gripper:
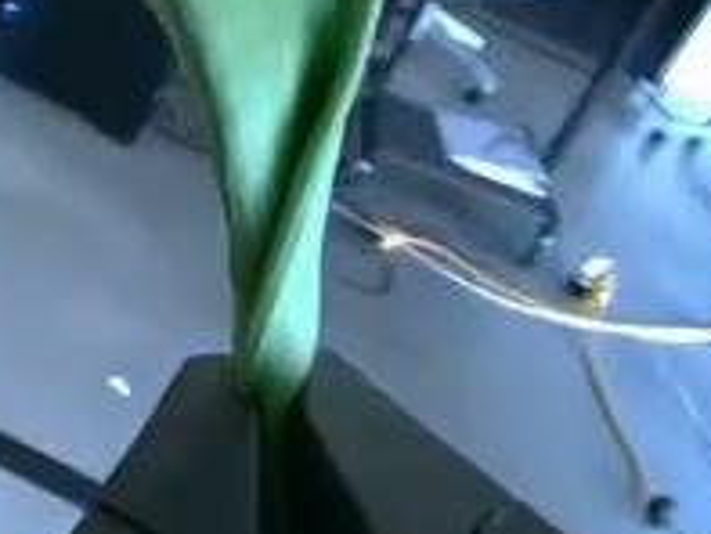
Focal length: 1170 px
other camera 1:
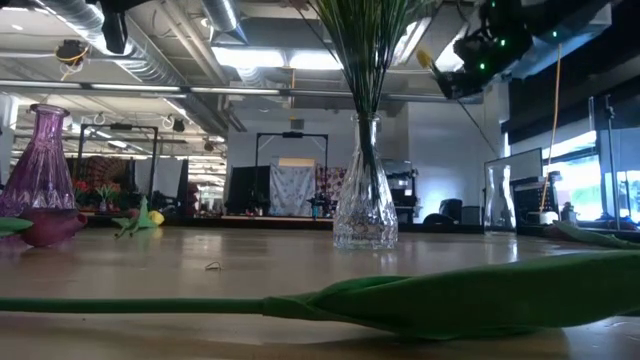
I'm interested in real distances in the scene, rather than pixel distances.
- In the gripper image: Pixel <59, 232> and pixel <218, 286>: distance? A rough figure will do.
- 1 foot
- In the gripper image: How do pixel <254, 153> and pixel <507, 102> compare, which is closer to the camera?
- Pixel <254, 153>
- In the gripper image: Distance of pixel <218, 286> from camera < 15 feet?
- Yep
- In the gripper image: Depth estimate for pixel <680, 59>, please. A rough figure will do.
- 15 feet
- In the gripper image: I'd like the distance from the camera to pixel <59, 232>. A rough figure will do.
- 7 feet
